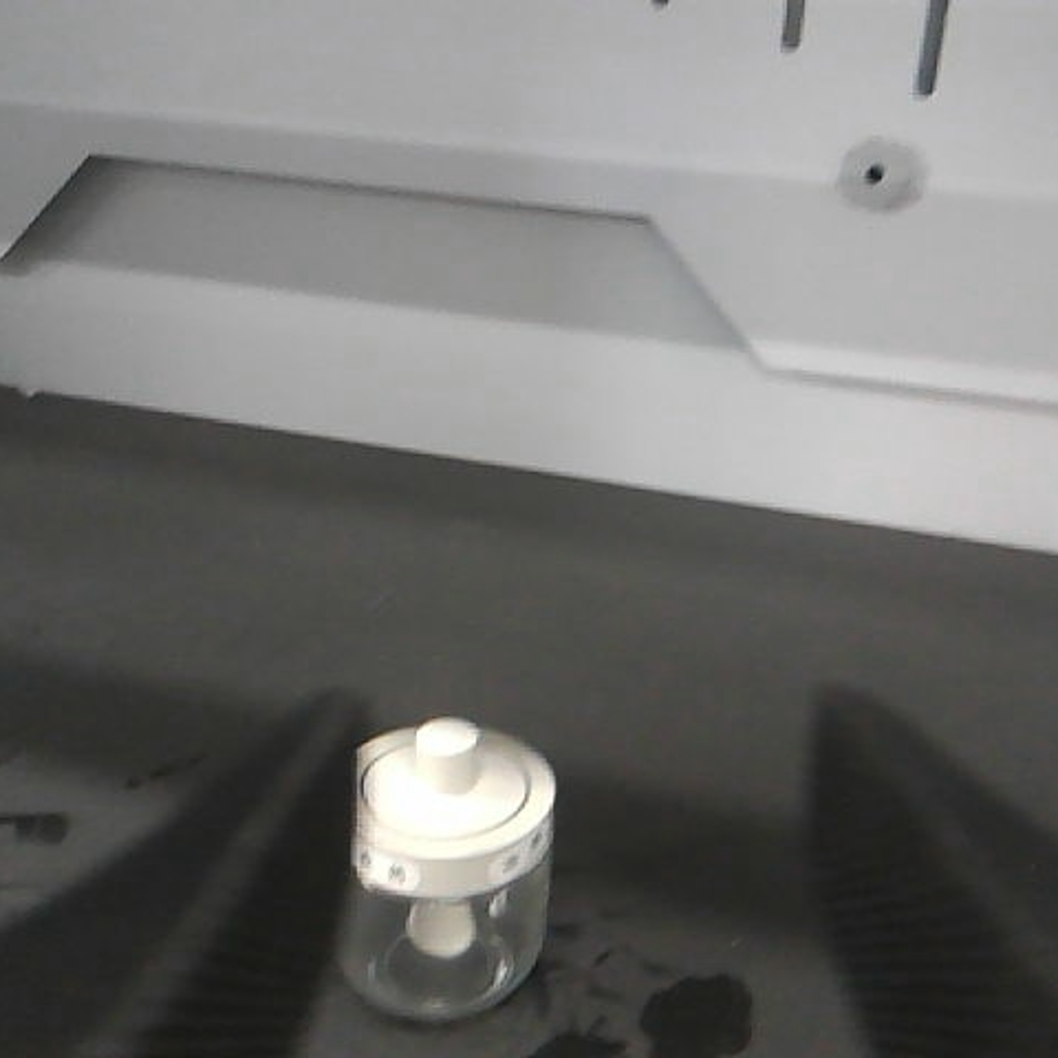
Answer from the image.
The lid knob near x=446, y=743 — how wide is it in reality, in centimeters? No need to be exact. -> roughly 2 cm
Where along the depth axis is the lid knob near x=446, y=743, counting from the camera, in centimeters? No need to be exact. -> 40 cm.
